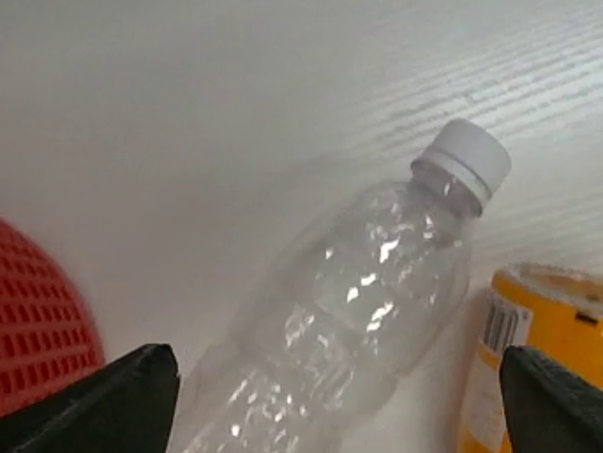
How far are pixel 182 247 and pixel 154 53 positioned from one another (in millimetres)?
83

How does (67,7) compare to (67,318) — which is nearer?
(67,318)

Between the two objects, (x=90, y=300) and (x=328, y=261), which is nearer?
(x=328, y=261)

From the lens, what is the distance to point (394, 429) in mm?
279

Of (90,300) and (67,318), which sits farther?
(90,300)

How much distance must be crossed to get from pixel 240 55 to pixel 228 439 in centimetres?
16.1

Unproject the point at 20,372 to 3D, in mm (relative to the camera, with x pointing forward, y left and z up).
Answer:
(216, 86, -45)

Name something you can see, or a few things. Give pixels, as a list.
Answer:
- clear bottle [383,256]

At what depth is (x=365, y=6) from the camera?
0.297m

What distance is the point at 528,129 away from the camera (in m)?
0.284

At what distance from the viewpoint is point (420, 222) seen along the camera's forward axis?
0.258 metres

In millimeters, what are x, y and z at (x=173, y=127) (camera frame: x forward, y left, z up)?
(301, 53, 41)

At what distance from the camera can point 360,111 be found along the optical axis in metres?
0.293

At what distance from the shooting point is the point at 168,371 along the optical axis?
0.496ft

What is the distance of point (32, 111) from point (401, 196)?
16.4 cm

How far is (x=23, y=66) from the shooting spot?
0.311 metres

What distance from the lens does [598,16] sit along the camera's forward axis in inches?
11.24

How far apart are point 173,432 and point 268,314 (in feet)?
0.224
